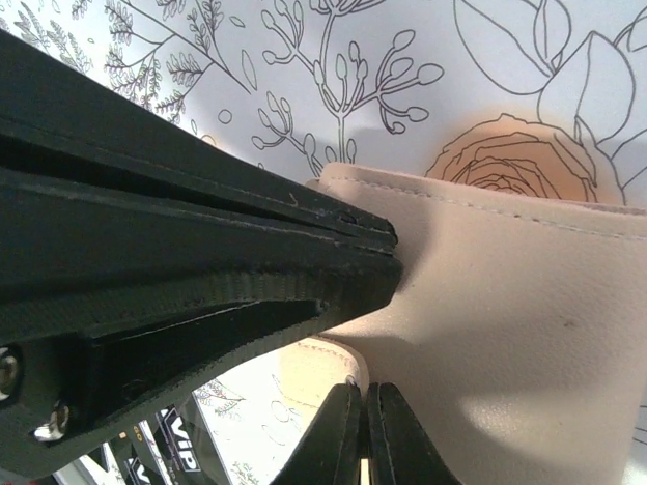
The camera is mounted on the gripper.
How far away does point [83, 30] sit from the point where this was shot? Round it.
18 centimetres

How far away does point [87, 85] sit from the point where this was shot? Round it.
7 centimetres

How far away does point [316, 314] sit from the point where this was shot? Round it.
8 centimetres

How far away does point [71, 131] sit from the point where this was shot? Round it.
6 centimetres

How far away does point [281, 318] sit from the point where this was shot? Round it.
8 centimetres

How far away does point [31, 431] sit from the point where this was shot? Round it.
7 centimetres

